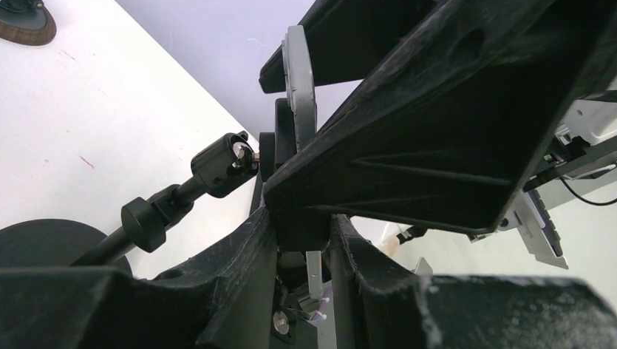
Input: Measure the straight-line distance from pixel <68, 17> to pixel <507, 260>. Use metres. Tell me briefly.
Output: Just about 2.714 m.
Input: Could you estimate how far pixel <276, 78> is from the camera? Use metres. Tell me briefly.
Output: Approximately 0.174 m.
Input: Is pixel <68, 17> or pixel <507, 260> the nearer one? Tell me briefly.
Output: Pixel <68, 17>.
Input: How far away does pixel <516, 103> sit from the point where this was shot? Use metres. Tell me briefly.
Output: Looks like 0.081 m.
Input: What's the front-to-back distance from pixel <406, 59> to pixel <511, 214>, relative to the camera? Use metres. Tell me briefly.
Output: Around 0.658 m, I think.
